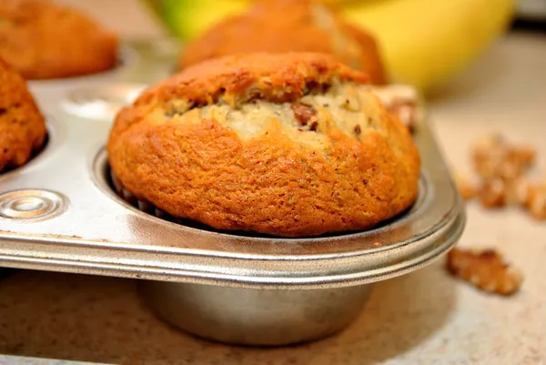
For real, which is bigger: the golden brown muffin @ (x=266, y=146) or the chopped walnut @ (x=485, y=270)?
golden brown muffin

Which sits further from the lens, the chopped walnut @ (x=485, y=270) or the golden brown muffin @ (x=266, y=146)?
chopped walnut

